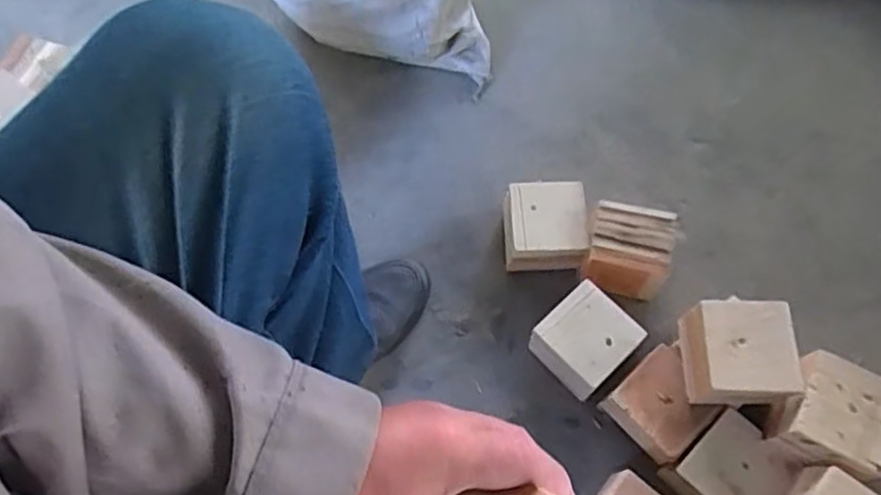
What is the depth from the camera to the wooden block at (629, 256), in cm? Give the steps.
Edge pixels: (637, 206), (619, 296)
Real span across the view ≈ 11.5 cm
Apparent span = √((637 − 619)² + (296 − 206)²) = 92 px
Focal length ≈ 660 px
Distance from the camera = focal length × real span / apparent span = 660 × 11.5 / 92 = 82.5 cm
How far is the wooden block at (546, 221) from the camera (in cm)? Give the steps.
Edge pixels: (546, 182), (546, 270)
Real span across the view ≈ 11.2 cm
Apparent span = 270 − 182 = 88 px
Distance from the camera = focal length × real span / apparent span = 660 × 11.2 / 88 = 84.0 cm
